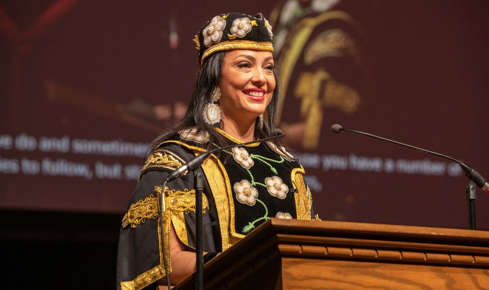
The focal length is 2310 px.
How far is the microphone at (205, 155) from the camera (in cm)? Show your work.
Edge pixels: (167, 176), (282, 131)
Real size parallel to the image plane ≈ 28.1 cm
Size in pixels = √((282 − 167)² + (176 − 131)²) = 123 px
Depth = focal length × real size / size in pixels = 2310 × 28.1 / 123 = 527.7 cm
